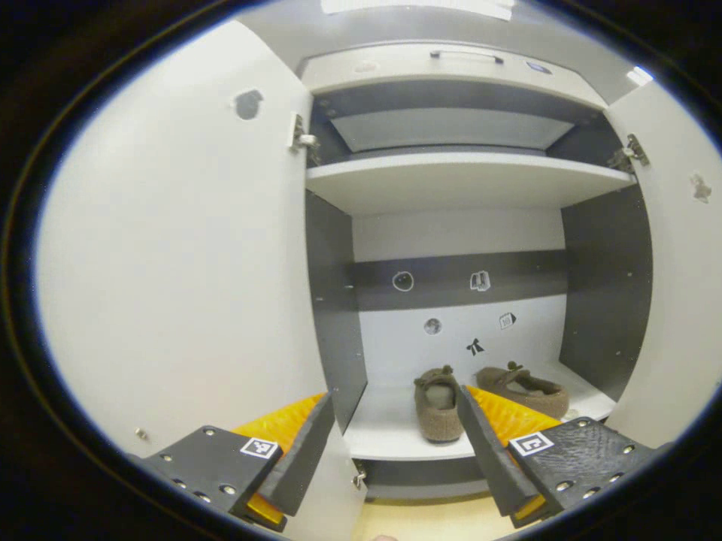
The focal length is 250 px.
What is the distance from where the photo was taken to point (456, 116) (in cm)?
30.6

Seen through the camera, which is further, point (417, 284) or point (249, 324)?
point (417, 284)

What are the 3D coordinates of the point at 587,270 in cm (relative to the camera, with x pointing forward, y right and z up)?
(30.9, 43.3, 0.3)

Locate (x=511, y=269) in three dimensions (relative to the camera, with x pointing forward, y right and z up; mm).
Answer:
(432, 312, 4)

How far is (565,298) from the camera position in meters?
0.398

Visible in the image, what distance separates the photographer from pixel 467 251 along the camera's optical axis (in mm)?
451

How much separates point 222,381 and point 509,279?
1.679 ft

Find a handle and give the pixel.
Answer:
(466, 57)

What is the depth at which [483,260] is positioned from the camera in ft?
1.459

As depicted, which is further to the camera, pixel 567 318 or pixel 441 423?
pixel 567 318

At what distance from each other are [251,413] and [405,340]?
1.326ft

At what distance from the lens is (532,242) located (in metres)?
0.418

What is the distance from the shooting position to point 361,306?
0.502 m

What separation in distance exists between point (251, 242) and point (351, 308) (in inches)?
12.14

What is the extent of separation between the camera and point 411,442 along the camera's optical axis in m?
0.276

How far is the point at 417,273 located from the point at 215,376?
41.9 centimetres

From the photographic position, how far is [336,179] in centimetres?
25.9

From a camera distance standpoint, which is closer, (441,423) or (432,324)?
(441,423)
